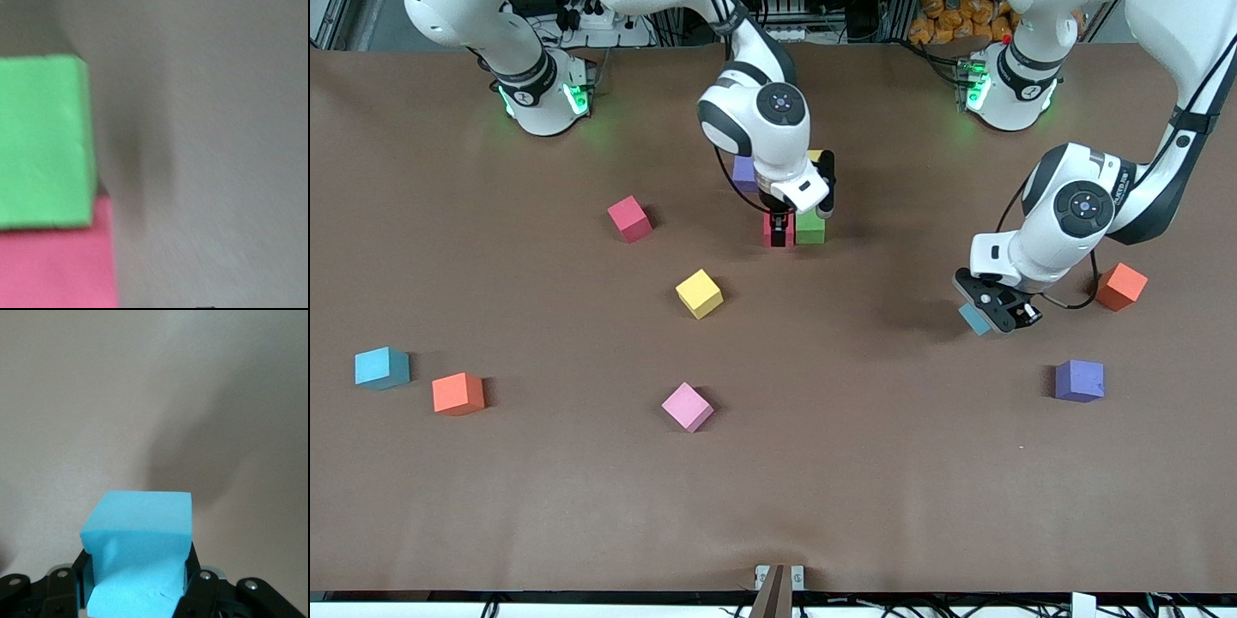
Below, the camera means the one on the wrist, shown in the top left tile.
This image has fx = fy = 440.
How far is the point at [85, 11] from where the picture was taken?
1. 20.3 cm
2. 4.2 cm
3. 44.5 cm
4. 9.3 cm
1. 20.3 cm
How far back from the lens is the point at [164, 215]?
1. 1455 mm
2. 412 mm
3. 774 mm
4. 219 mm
4. 219 mm
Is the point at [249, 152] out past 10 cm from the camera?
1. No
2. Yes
2. Yes
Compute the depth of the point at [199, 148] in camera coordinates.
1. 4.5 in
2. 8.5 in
2. 8.5 in
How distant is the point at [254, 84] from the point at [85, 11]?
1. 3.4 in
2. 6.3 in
1. 3.4 in
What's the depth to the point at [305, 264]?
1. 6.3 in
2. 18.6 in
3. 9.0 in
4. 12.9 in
3. 9.0 in
